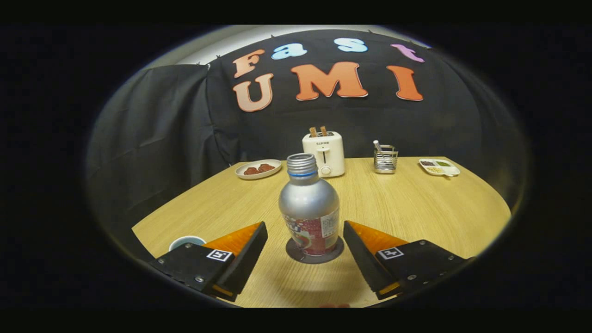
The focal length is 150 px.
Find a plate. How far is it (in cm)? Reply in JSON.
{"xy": [258, 169], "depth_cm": 72.3}
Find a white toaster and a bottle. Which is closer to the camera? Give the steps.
White toaster: at (324, 152), depth ≈ 51.2 cm
Bottle: at (309, 210), depth ≈ 15.0 cm
Comparison: 15.0 < 51.2
Answer: bottle
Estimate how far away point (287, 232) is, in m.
0.28
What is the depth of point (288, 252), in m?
0.21
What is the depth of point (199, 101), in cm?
76.3
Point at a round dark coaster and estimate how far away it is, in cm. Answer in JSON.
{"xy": [316, 259], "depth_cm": 19.5}
